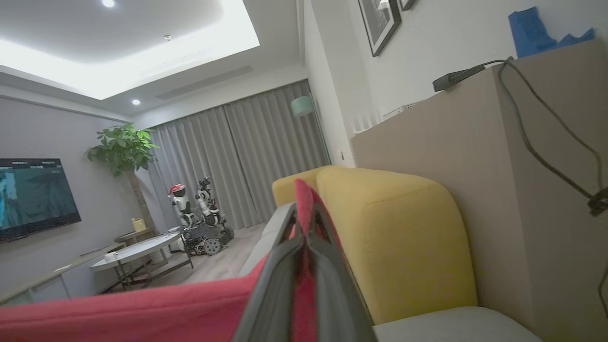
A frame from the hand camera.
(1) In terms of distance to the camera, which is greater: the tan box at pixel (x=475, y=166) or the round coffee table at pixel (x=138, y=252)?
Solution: the round coffee table
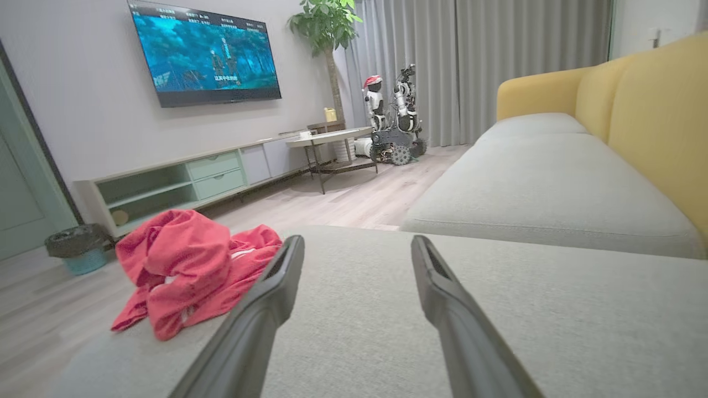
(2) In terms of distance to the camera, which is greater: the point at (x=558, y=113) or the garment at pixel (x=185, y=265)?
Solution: the point at (x=558, y=113)
